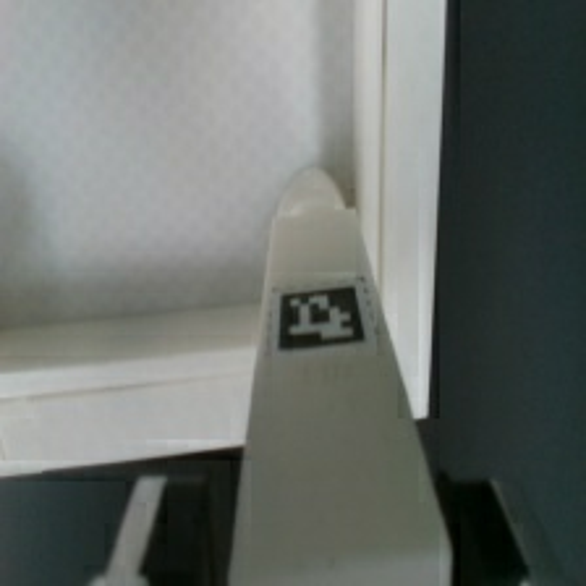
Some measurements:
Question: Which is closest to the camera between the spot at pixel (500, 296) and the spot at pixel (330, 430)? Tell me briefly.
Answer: The spot at pixel (330, 430) sits closer.

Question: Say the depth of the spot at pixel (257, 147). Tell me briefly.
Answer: Approximately 18.3 centimeters.

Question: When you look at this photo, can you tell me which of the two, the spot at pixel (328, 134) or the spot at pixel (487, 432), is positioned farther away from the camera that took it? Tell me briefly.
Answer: I'd go with the spot at pixel (487, 432).

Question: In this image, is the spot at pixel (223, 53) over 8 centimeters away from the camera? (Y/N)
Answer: Y

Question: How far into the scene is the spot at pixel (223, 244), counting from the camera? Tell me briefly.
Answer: About 19.2 centimeters from the camera.

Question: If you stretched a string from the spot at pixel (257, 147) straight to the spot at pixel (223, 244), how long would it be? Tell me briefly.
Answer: Roughly 3.0 centimeters in a straight line.

